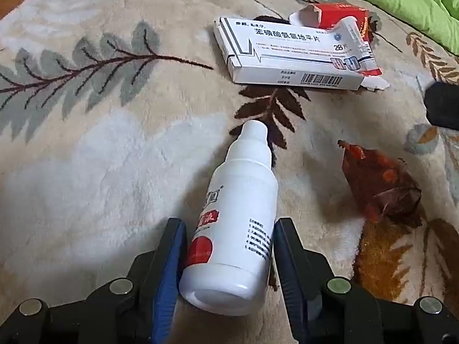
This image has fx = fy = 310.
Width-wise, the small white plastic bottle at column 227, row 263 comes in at 1 inch.
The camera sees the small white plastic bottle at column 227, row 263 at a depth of 4 inches.
